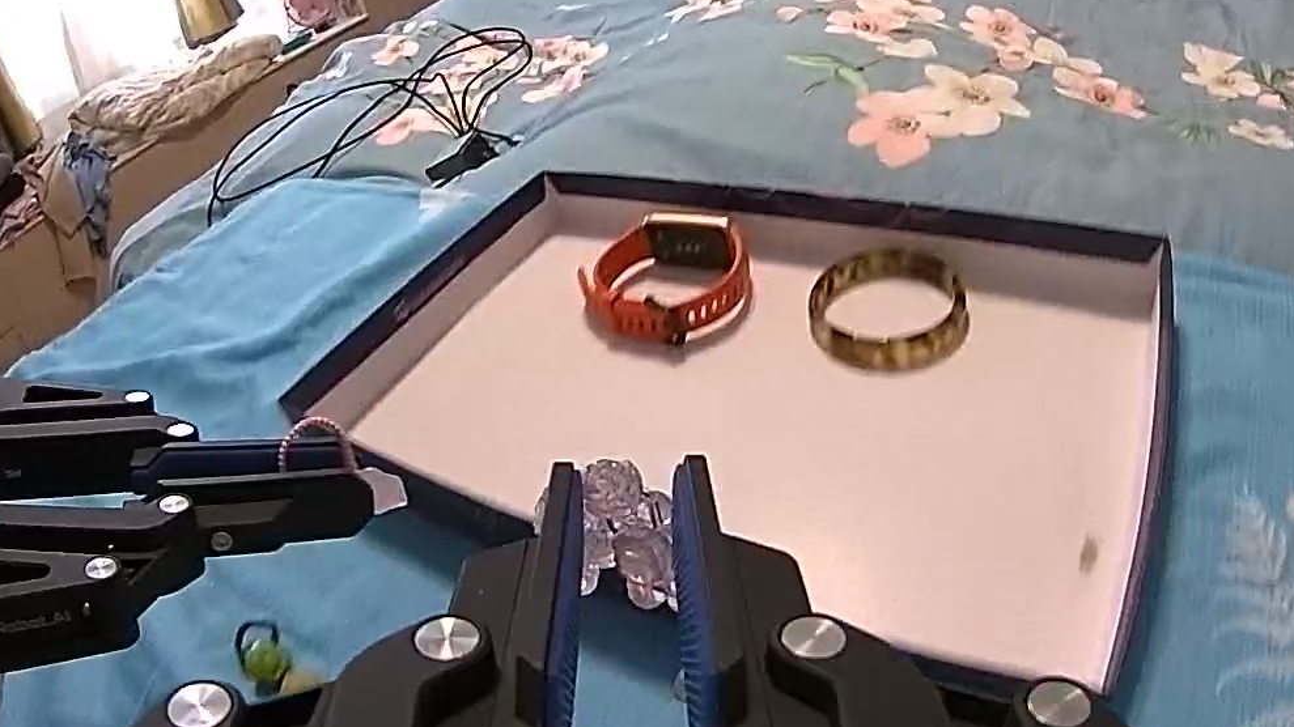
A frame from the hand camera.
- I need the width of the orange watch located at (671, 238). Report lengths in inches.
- About 2.7 in.
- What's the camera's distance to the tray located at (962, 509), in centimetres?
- Depth: 22.3 cm.
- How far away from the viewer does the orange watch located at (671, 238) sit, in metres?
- 0.354 m from the camera.
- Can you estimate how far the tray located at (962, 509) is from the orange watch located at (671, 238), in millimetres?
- They're about 179 mm apart.
